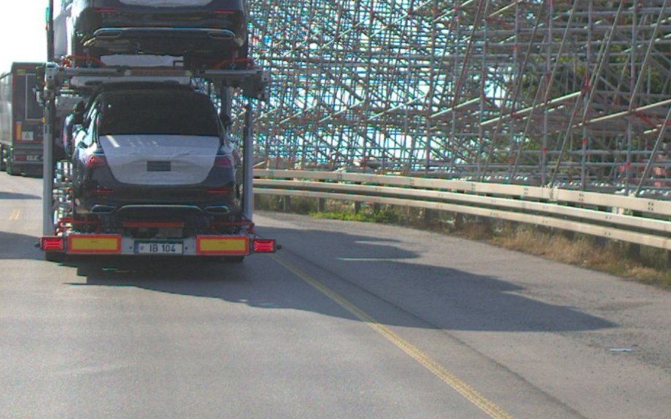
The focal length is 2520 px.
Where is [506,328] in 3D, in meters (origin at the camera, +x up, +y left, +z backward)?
(-1.00, -1.45, -21.56)

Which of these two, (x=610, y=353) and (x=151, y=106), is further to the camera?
(x=151, y=106)

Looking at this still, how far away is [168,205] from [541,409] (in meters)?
11.8

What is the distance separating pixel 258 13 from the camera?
26306mm

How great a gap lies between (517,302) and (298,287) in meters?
2.96

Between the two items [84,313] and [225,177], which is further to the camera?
[225,177]

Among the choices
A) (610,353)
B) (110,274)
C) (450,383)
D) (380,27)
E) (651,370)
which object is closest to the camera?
(450,383)

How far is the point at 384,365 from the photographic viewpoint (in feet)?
58.7

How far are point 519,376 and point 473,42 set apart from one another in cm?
3855

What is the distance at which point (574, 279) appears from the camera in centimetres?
2863

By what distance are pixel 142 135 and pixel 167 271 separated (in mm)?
3050

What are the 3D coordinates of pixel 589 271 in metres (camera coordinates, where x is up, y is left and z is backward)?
(-0.74, -3.06, -30.49)

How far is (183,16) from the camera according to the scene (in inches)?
1038

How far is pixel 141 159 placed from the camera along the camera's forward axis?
86.8ft

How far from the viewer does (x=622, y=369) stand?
17.9 metres

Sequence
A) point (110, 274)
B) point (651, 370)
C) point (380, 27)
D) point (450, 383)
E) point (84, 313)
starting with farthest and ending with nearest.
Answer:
point (380, 27) → point (110, 274) → point (84, 313) → point (651, 370) → point (450, 383)

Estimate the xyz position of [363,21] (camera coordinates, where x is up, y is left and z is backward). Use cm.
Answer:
(484, -71, -6520)

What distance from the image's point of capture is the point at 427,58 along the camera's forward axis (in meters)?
60.0

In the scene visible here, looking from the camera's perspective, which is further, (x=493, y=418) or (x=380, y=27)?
(x=380, y=27)

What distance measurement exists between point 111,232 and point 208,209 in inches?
51.7

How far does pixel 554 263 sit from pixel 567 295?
5895mm

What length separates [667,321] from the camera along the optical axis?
22.6 m

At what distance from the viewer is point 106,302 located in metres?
23.7
